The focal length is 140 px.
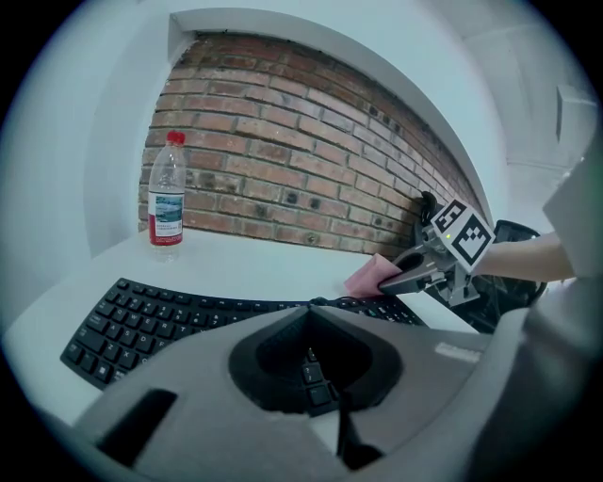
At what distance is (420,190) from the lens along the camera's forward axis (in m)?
0.573

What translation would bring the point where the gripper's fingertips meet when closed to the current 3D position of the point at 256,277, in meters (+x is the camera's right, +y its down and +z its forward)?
(-0.098, 0.017, 0.141)

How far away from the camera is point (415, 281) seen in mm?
181

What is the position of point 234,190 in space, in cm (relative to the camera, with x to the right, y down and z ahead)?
(-20.8, -14.3, 37.8)

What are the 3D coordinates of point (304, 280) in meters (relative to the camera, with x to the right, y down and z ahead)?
(-0.001, 0.084, 0.286)

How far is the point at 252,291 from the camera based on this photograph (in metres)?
0.211

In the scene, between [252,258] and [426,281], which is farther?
[252,258]

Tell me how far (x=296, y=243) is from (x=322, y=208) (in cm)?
14.8

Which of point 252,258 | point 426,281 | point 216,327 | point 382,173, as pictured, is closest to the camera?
point 216,327

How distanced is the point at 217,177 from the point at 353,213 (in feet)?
1.532

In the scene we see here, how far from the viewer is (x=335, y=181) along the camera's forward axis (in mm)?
452

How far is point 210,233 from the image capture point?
0.380 meters

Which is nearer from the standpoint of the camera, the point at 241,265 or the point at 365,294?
the point at 365,294

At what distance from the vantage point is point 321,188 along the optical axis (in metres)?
0.447

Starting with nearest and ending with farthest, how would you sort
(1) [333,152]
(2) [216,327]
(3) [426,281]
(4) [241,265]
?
(2) [216,327] → (3) [426,281] → (4) [241,265] → (1) [333,152]

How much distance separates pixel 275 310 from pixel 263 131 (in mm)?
450

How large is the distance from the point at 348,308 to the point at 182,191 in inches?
12.85

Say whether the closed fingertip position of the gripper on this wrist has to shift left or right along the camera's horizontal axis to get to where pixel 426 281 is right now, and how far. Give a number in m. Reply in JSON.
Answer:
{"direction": "right", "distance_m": 0.178}

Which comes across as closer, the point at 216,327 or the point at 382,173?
the point at 216,327

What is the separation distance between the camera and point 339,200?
1.567 feet

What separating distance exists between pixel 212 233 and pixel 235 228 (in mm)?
71

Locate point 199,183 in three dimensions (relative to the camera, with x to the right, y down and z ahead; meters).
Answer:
(-0.308, -0.164, 0.341)

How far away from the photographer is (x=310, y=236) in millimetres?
490

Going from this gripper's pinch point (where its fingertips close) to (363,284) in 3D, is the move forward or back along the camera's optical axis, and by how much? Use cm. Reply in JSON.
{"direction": "forward", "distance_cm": 12.1}

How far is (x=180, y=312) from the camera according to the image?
106 millimetres

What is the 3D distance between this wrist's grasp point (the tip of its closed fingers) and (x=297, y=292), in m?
0.139

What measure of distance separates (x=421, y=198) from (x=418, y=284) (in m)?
0.646
